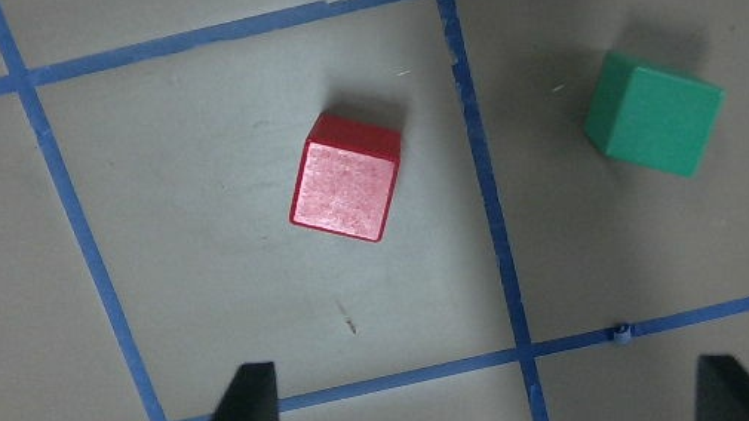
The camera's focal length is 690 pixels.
how wide the red block at column 350, row 162 is? Use a full sentence.
=> The red block at column 350, row 162 is roughly 48 mm across.
Depth to the red block at column 350, row 162, please. Use a full sentence.
=> By my estimate, the red block at column 350, row 162 is 350 mm from the camera.
